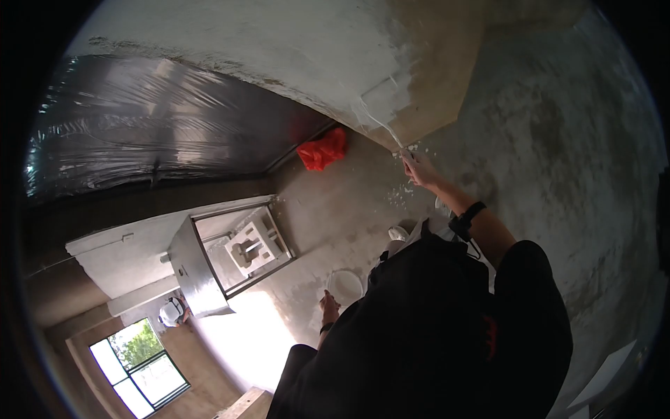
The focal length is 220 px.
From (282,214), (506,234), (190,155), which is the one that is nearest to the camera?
(506,234)

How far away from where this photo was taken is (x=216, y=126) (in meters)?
0.894

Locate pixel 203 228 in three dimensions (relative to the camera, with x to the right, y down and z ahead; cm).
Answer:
(-116.4, 15.4, 163.4)

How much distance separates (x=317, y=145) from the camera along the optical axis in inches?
58.48

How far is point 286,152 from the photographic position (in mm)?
1605

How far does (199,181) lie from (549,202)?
2424 mm

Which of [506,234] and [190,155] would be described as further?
[190,155]

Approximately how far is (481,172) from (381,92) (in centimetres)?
104.6

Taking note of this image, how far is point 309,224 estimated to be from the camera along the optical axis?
1785mm

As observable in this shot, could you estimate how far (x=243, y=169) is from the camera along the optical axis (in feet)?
4.913

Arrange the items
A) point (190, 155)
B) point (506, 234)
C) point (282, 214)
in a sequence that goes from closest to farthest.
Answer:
point (506, 234), point (190, 155), point (282, 214)

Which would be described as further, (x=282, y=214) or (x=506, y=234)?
(x=282, y=214)

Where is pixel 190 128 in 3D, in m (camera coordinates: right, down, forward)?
(-0.660, -0.375, 0.763)

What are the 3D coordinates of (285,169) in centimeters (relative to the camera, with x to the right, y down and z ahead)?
(-42.1, -34.6, 178.9)

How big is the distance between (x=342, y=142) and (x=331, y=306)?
1.126 metres

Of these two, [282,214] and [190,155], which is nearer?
[190,155]

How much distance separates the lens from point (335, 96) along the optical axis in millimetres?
457

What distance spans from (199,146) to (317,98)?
0.861 meters

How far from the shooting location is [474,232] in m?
0.398

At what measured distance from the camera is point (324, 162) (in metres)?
1.536

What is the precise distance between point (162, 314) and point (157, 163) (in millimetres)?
4367

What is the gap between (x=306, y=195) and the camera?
177.3 centimetres

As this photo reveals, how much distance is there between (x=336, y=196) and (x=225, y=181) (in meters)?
0.835
